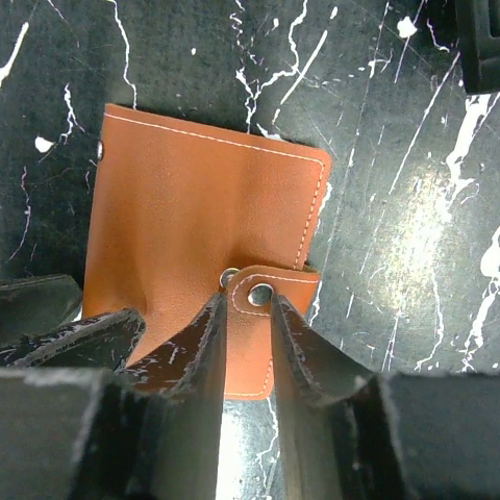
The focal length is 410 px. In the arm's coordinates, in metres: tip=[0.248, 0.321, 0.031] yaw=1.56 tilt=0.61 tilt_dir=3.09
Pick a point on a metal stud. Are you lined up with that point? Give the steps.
Metal stud: pixel (261, 292)
Going straight down, the gripper lands at: (250, 302)
Offset right in the image ≈ 0.005 m
Offset up in the image ≈ 0.004 m
Image right, in the arm's axes = (cos(yaw), sin(yaw)) = (cos(1.56), sin(1.56)) = (0.011, 1.000)
Image up, in the arm's axes = (-sin(yaw), cos(yaw)) = (-1.000, 0.011)
Move = offset right × image right + offset up × image up = 0.005 × (0.011, 1.000) + 0.004 × (-1.000, 0.011) = (-0.004, 0.005) m
New position = tip + move = (0.248, 0.321) + (-0.004, 0.005) = (0.244, 0.326) m
Distance to move = √((-0.004)² + 0.005²) = 0.006 m
Lined up (within 0.02 m)? 0.006 < 0.02, so yes
